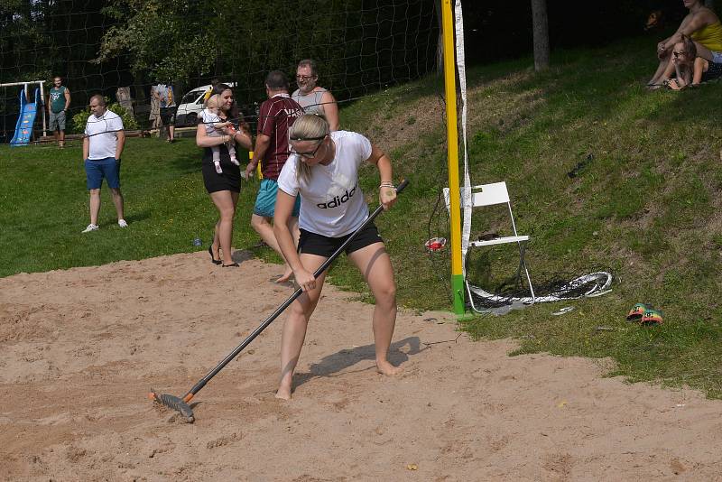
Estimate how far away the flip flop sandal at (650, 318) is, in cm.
654.7
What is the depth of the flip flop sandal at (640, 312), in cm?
670.7
